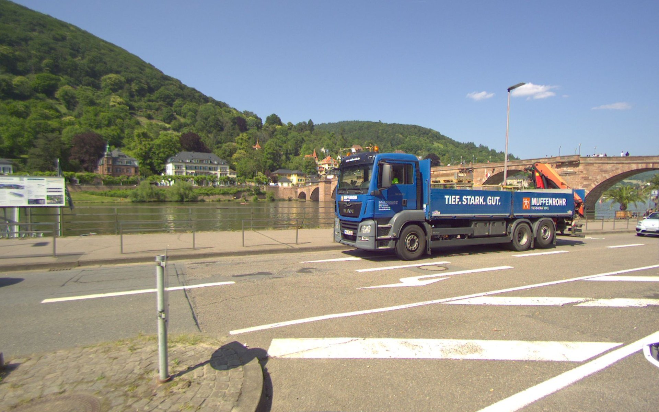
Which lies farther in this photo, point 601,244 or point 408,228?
point 601,244

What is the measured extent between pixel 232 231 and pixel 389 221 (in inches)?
292

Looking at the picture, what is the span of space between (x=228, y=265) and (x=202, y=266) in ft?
2.04

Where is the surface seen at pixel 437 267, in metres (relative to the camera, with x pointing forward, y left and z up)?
(8.11, -2.54, -1.36)

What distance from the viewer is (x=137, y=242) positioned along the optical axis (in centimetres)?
1105

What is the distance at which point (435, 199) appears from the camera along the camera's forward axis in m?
10.2

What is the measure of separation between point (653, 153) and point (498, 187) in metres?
79.1

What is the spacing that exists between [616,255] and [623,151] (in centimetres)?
7957

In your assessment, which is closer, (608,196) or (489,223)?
(489,223)

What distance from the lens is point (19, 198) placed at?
38.2 feet

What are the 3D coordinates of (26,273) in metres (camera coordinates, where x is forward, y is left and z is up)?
(7.54, 6.81, -1.40)

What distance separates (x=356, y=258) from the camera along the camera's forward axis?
31.6ft

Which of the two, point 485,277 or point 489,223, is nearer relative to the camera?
point 485,277

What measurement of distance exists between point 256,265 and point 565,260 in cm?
824

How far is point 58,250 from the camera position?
965 centimetres

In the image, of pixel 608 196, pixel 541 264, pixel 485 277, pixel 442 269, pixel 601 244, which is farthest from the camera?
pixel 608 196

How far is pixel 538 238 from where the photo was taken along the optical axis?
12727 mm

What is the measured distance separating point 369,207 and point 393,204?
2.67ft

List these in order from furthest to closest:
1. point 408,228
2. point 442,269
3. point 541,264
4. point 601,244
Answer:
point 601,244 → point 408,228 → point 541,264 → point 442,269

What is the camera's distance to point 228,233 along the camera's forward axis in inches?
536

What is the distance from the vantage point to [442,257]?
9.53 meters

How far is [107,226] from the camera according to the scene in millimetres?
13060

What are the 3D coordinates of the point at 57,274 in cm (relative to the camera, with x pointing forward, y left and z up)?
(727, 590, -137)
